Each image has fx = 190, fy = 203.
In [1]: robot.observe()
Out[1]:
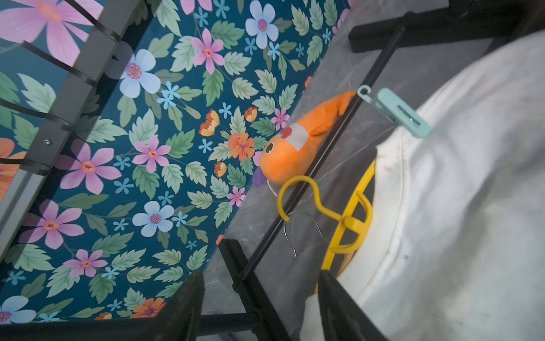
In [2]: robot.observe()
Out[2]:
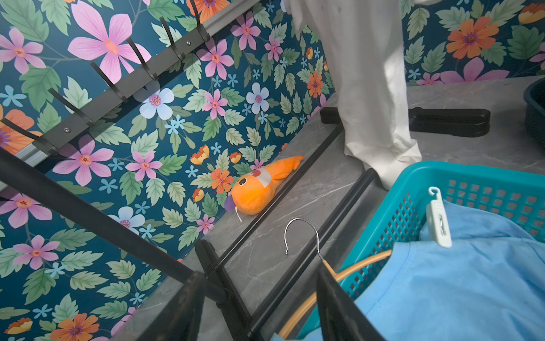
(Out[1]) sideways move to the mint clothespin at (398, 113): right 120 mm
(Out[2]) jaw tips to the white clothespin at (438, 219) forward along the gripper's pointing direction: 125 mm
